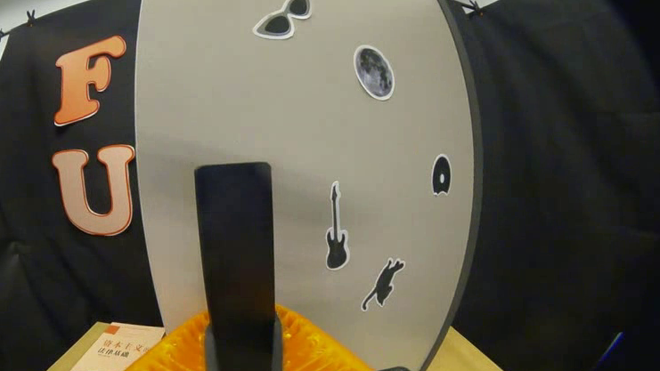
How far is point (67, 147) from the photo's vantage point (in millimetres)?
504

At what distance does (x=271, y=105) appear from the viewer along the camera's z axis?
0.144m

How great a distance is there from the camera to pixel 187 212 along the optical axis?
0.121 meters

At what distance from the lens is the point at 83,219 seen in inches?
20.75

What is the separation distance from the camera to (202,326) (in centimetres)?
11.3

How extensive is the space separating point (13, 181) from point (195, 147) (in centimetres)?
84.3

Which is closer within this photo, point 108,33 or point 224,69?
point 224,69

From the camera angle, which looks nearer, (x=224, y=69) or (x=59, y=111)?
(x=224, y=69)

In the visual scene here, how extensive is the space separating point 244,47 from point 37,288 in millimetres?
934

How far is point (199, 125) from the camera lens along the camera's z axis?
0.403 ft

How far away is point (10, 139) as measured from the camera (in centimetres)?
42.9

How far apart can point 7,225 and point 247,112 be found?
907 millimetres

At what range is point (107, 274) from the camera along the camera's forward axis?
54.9cm

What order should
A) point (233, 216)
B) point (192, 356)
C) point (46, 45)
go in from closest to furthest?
point (192, 356) → point (233, 216) → point (46, 45)

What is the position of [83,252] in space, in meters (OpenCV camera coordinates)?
(-0.610, 0.203, 0.526)

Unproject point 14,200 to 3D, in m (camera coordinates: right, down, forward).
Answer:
(-0.840, 0.048, 0.441)

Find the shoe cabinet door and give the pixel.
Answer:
(294, 141)

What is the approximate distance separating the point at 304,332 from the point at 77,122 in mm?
769
